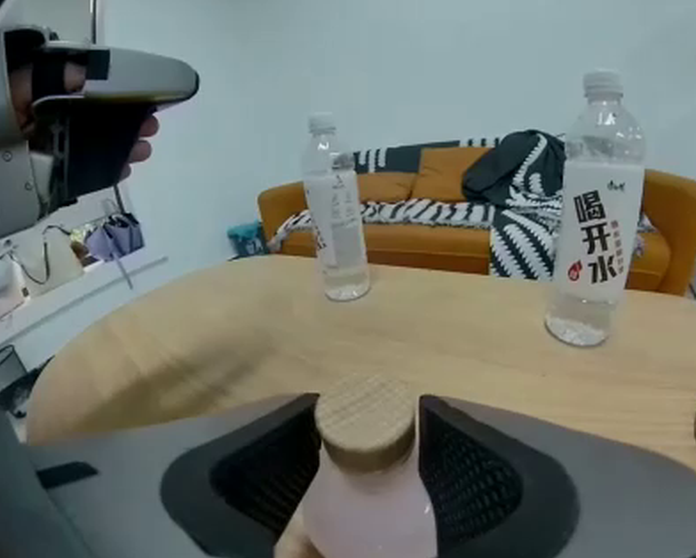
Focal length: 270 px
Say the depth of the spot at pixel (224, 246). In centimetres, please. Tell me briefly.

About 182.8 cm.

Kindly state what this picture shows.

The picture shows a gripper grasping an object with a wood-coloured top, near a wooden table with water bottles in a room with a sofa.

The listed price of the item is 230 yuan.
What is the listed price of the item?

230 yuan.

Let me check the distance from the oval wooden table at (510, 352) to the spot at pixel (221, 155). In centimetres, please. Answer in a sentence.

The distance is about 203.0 cm.

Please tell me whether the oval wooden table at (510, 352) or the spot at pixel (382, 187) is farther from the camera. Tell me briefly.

Probably the spot at pixel (382, 187).

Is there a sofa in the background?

Yes, there is a sofa in the background.

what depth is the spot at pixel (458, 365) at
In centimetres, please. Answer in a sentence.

It's 22.0 cm away.

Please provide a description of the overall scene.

The view shows a gripper holding a pale object with a round, wood-coloured top in front of a light wooden table, on which clear plastic bottles stand. Behind the table is an orange-brown sofa draped with black-and-white patterned fabric, set against a pale wall. Part of another device, with a person's fingers visible around it, appears at the upper left.

